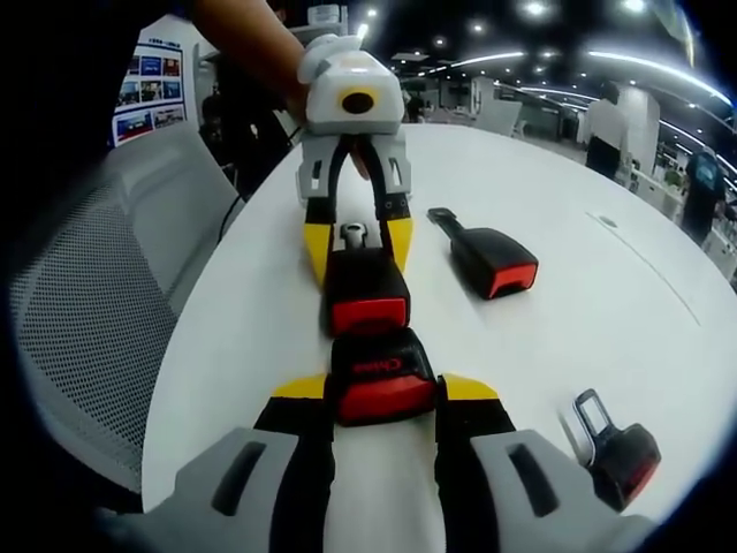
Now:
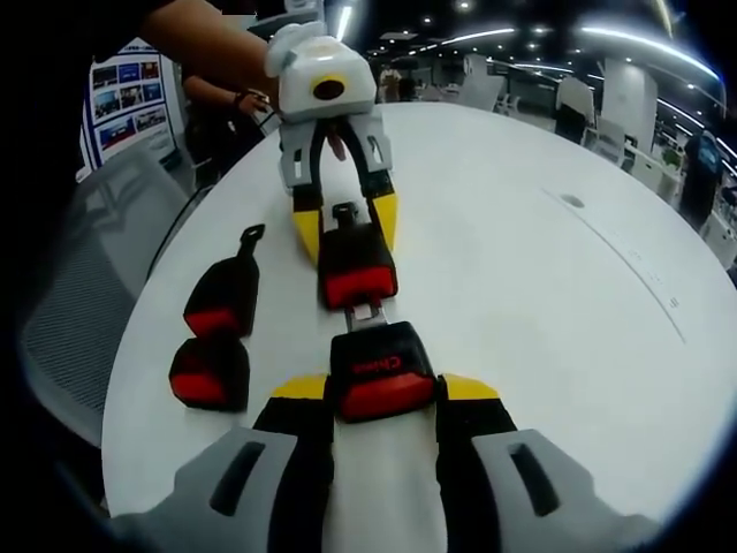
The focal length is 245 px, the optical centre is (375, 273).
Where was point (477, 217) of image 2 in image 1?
[550, 239]
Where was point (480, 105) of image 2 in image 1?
[498, 131]
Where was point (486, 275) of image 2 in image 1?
[574, 284]
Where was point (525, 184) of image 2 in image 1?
[569, 213]
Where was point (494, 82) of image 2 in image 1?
[511, 107]
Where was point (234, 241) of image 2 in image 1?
hidden
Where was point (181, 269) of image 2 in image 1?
[264, 268]
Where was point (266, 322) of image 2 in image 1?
[429, 323]
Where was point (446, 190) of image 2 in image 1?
[517, 215]
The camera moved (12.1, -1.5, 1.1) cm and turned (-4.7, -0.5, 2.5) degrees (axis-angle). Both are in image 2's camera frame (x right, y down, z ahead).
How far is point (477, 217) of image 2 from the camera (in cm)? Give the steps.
In image 1: (550, 239)
Lens distortion: too large to triangulate
Depth by eye ≈ 24.3 cm
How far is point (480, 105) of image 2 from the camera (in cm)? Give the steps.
In image 1: (498, 131)
Lens distortion: too large to triangulate
Depth by eye ≈ 117.1 cm
